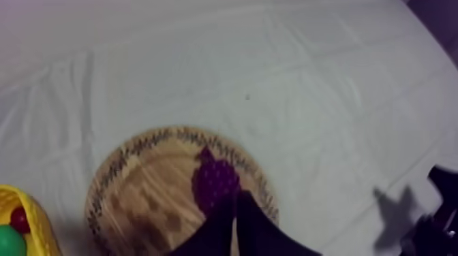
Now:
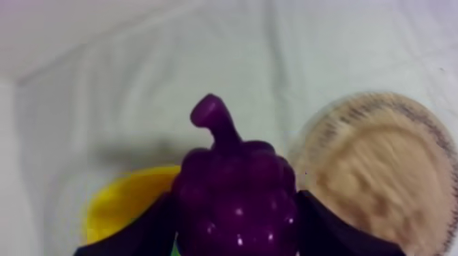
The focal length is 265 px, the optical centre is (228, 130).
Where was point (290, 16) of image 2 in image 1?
[104, 86]
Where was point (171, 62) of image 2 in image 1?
[23, 129]
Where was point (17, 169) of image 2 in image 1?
out of view
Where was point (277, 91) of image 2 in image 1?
[88, 148]
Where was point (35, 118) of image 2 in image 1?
out of view
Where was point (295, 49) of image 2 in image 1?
[103, 113]
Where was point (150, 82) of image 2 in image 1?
[10, 144]
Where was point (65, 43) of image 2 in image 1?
out of view
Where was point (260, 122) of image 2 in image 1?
[75, 172]
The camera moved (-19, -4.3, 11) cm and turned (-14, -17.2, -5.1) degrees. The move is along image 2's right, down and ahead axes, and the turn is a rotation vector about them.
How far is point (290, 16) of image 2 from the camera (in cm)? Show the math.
Match in image 1: (104, 86)
Lens distortion: too large to triangulate
Estimated depth ≈ 39.5 cm
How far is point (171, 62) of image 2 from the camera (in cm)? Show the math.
Match in image 1: (23, 129)
Lens distortion: too large to triangulate
Estimated depth ≈ 41.5 cm
